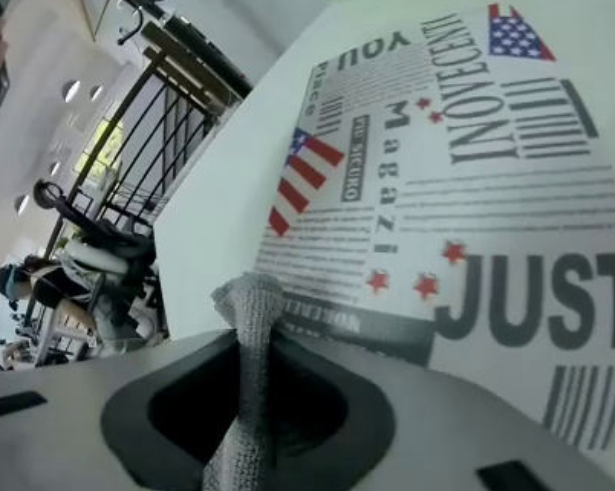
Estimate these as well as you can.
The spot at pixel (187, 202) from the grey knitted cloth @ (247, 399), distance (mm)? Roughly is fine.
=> 287
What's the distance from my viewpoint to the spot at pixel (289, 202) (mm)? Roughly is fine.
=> 142
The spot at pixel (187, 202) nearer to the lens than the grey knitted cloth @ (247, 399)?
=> No.
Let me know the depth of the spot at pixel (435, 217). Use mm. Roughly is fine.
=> 93
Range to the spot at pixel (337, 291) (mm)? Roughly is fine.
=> 107
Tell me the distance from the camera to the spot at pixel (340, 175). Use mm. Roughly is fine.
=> 128
